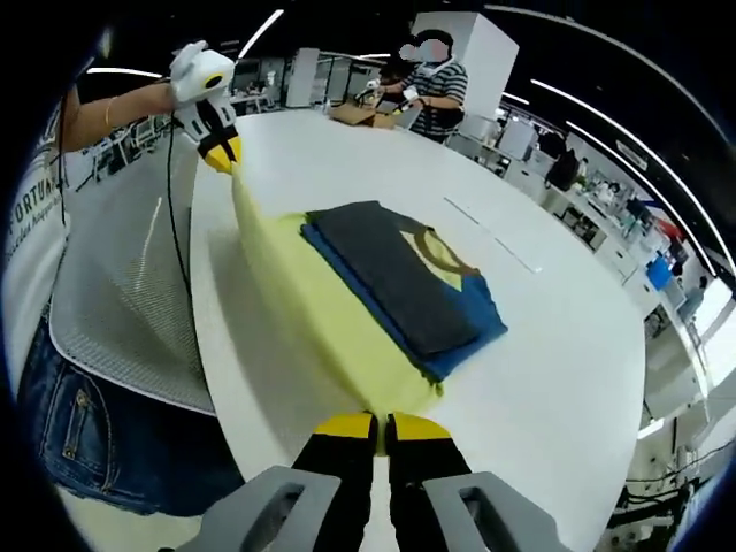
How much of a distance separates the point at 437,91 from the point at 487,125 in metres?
1.409

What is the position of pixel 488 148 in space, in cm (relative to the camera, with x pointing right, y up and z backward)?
(132.2, 177.9, -231.5)

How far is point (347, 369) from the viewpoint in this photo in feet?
0.417

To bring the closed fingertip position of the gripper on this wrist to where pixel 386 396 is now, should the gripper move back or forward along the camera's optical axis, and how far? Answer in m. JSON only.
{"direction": "forward", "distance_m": 0.090}

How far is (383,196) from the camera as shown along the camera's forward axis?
49.5 centimetres

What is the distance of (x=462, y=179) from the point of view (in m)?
0.720

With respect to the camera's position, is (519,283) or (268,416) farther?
(519,283)

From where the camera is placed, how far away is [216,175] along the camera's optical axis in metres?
0.466

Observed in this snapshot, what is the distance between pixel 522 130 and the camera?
1684mm

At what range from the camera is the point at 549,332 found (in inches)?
12.73

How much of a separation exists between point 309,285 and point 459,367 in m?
0.200

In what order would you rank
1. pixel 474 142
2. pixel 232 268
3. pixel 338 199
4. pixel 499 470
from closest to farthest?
1. pixel 499 470
2. pixel 232 268
3. pixel 338 199
4. pixel 474 142

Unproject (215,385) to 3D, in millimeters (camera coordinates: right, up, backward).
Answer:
(-160, -87, -190)

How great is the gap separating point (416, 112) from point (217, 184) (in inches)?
53.68

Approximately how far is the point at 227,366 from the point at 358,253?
0.223 metres

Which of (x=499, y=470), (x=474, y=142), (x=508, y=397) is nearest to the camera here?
(x=499, y=470)

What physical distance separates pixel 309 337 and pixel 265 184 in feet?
1.511

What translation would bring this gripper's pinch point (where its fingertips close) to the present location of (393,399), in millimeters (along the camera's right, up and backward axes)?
(4, -42, -89)

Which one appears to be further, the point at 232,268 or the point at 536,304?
the point at 536,304

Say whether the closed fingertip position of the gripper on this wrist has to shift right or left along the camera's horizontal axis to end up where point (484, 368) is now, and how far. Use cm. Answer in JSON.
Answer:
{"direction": "right", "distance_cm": 11.2}

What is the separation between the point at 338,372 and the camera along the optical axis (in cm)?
12.7

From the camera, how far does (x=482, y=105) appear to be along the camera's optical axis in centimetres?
228.7

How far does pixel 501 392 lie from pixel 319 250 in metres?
0.300

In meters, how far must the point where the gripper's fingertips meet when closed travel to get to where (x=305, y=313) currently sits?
0.074

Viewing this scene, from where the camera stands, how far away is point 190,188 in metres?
0.426

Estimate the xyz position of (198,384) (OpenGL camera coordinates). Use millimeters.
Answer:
(-177, -87, -181)
